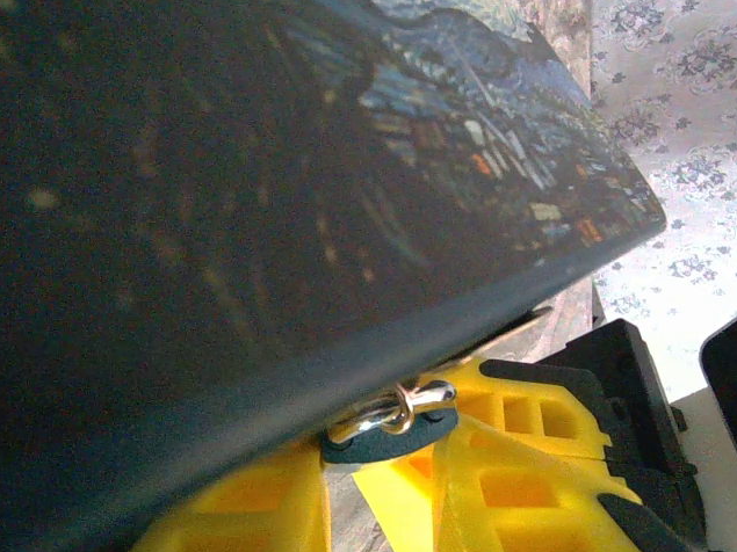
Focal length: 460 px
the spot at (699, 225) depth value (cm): 51.7
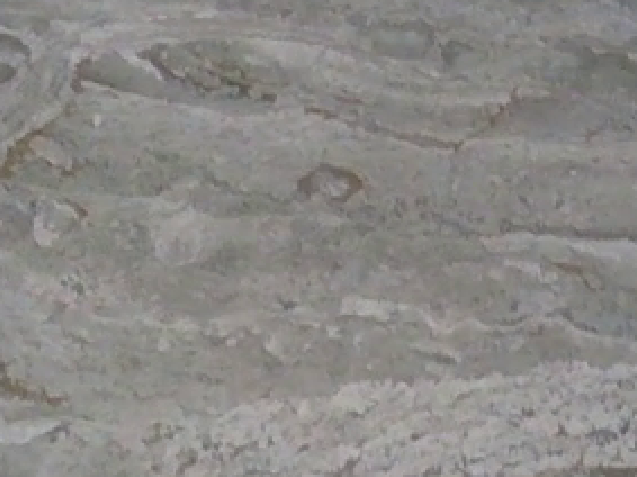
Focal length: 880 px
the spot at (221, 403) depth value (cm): 16.7
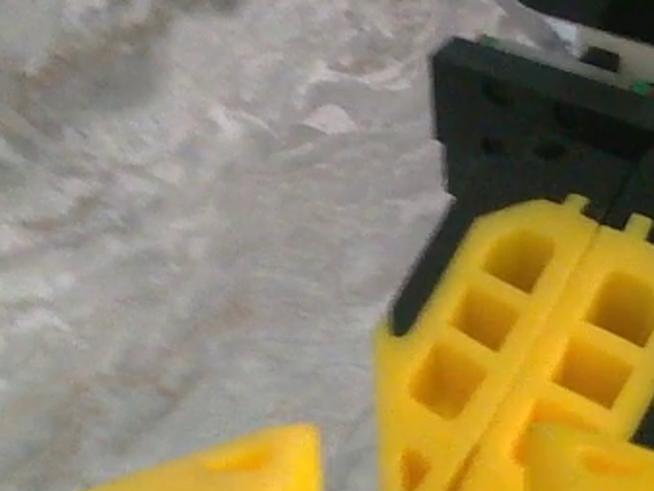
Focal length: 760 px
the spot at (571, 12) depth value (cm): 11.9
